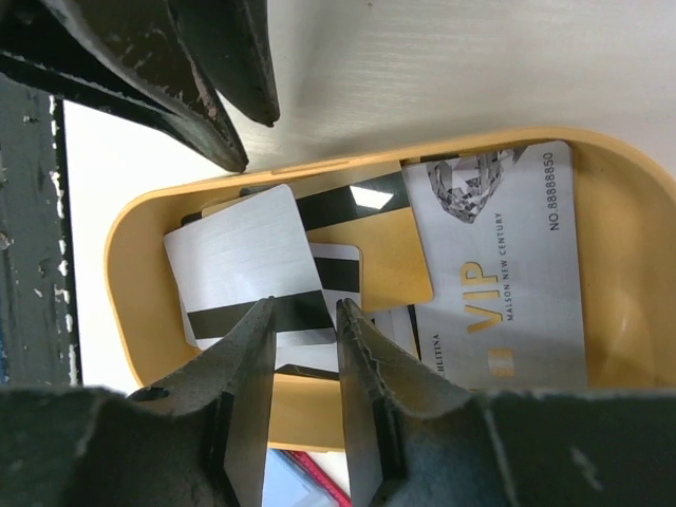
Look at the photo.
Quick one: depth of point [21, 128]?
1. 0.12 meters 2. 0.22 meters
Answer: 2. 0.22 meters
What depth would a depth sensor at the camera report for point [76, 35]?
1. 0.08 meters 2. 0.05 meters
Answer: 1. 0.08 meters
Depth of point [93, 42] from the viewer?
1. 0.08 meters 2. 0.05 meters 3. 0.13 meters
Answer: 1. 0.08 meters
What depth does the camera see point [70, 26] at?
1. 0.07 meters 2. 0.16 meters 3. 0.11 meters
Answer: 1. 0.07 meters
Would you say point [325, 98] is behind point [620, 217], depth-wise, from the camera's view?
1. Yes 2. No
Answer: 1. Yes
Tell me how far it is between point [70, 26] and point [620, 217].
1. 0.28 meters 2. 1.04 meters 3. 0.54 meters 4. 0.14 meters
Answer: 4. 0.14 meters
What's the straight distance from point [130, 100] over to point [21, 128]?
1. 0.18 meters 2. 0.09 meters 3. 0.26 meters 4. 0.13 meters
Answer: 4. 0.13 meters
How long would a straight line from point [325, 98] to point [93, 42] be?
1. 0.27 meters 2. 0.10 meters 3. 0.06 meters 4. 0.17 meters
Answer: 2. 0.10 meters
